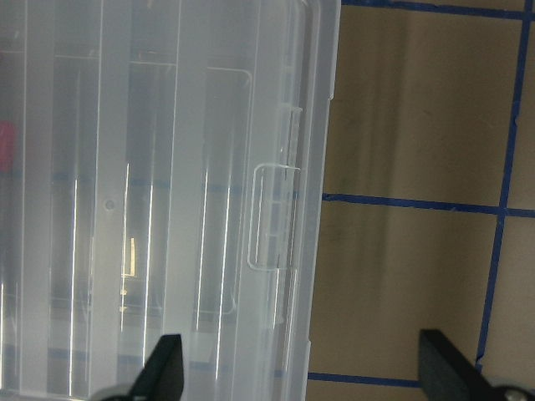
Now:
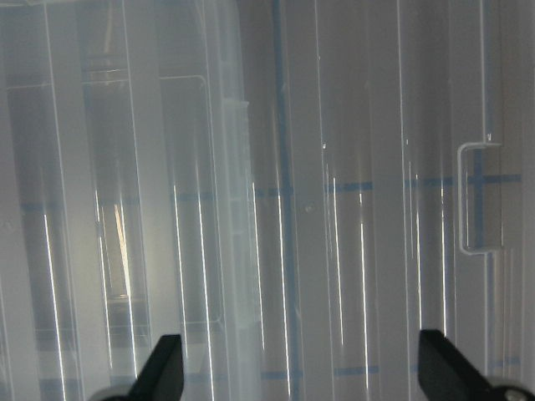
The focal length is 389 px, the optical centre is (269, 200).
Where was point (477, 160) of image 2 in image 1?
[509, 191]
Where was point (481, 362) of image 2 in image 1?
hidden
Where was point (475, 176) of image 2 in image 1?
[504, 206]
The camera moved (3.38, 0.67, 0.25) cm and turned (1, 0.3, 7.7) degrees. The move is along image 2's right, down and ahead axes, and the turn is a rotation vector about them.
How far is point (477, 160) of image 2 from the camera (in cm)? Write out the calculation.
Match in image 1: (509, 191)
Lens distortion: small
Corrected for the turn = (509, 191) rotated by (-1, -0.3, -7.7) degrees = (503, 166)
Shift in x = 503 − 477 = 26 px
Pixels from centre = 503 − 269 = 234 px
Depth = (focal length × move right − pixels from centre × move ahead) ÷ shift = (389 × 3.38 − 234 × 0.25) ÷ 26 = (1314.82 − 58.5) ÷ 26 = 1256.32 ÷ 26 = 48.3 cm
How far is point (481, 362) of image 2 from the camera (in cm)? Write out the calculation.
Match in image 1: hidden, so can't triangulate
Depth ≈ 50.5 cm
